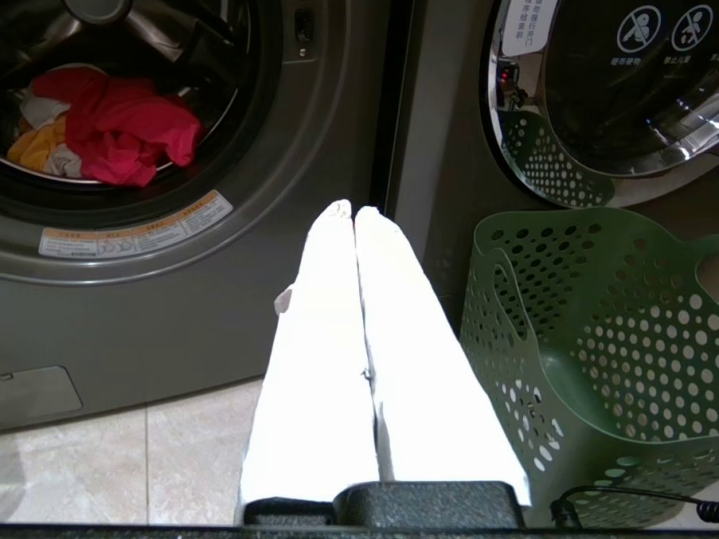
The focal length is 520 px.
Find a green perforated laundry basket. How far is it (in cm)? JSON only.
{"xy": [650, 390], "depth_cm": 73.7}
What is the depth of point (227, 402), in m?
0.856
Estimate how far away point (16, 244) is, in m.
0.618
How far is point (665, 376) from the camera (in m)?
0.710
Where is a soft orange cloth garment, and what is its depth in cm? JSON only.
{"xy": [41, 139], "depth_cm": 72.4}
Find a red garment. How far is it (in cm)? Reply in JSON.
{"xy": [130, 126], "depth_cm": 69.1}
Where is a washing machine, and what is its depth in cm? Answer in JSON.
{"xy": [600, 76], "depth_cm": 63.8}
